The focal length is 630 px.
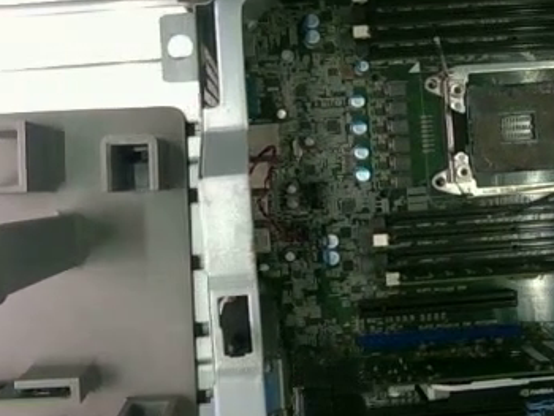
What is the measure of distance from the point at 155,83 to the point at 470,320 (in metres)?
0.23

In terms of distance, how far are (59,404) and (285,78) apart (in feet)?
0.75

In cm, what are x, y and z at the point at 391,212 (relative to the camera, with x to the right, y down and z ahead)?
(6.5, 0.2, 35.4)

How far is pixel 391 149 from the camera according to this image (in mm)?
352

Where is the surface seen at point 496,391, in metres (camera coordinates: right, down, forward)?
(0.101, 0.084, 0.292)

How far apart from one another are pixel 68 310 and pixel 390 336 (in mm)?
186

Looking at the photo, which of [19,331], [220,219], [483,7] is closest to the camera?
[220,219]

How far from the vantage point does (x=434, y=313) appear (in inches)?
14.15

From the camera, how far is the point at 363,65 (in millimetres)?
346

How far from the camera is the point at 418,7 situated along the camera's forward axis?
1.148ft

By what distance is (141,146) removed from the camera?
34.0 cm

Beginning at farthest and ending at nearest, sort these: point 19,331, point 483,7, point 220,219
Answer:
1. point 19,331
2. point 483,7
3. point 220,219

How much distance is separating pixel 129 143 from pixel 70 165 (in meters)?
0.06

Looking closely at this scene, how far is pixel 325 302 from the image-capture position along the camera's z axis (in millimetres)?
361

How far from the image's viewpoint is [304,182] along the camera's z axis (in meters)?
0.36

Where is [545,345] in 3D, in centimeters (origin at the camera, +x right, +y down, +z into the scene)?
(14.0, 7.1, 32.8)

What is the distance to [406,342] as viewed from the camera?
0.36m

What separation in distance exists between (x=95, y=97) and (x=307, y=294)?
171mm

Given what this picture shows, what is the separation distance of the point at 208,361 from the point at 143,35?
7.81 inches

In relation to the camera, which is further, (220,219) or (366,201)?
(366,201)

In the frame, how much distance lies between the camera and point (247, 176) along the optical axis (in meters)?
0.21

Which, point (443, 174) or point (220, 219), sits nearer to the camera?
point (220, 219)
